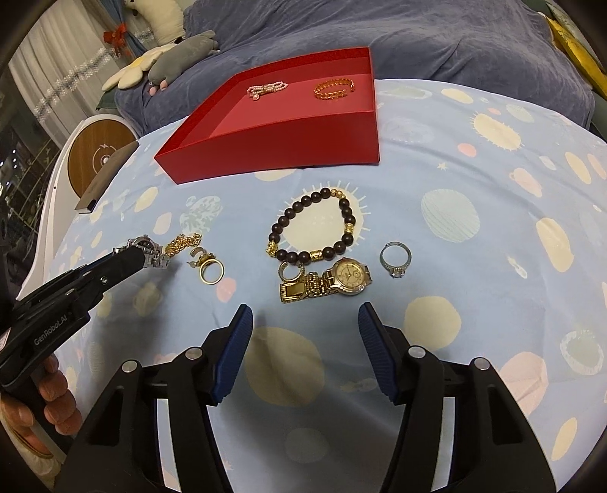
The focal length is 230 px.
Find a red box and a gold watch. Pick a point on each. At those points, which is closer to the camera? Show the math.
Red box: pixel (232, 134), depth ≈ 17.9 cm
Gold watch: pixel (348, 276), depth ≈ 13.4 cm
Comparison: 13.4 < 17.9
Closer: gold watch
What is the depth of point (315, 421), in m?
0.10
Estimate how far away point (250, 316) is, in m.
0.12
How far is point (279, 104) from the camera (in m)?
0.29
